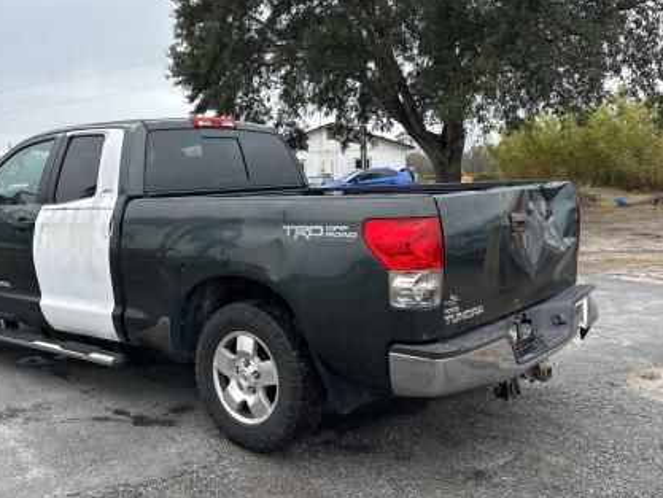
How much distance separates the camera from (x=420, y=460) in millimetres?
4095

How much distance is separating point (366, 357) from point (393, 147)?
69.0 m

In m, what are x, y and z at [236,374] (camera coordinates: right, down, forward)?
(-0.53, 0.70, 4.12)

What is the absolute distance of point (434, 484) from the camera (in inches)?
150

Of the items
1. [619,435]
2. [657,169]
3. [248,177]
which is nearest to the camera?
[619,435]

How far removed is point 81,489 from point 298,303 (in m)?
1.43

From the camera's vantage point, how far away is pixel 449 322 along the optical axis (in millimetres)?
3605

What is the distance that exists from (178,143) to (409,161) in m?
74.8

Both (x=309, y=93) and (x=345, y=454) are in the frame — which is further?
(x=309, y=93)

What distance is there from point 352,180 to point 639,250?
44.0 ft

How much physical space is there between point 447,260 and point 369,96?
18130mm

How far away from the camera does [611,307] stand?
842 centimetres

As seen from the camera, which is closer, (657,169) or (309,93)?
(309,93)

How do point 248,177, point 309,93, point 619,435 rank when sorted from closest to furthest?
1. point 619,435
2. point 248,177
3. point 309,93

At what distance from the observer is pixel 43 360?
6197 mm

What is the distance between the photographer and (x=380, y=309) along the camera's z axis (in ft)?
11.5

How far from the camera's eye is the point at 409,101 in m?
22.2

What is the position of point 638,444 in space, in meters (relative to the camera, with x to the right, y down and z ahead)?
(1.70, 1.09, 4.32)

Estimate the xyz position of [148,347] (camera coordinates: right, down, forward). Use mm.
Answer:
(-1157, 624, 4663)

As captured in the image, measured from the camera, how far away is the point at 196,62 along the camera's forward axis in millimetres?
22314

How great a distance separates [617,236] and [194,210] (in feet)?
51.8

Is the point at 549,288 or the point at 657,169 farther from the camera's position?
the point at 657,169

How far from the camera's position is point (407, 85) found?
21.6 m
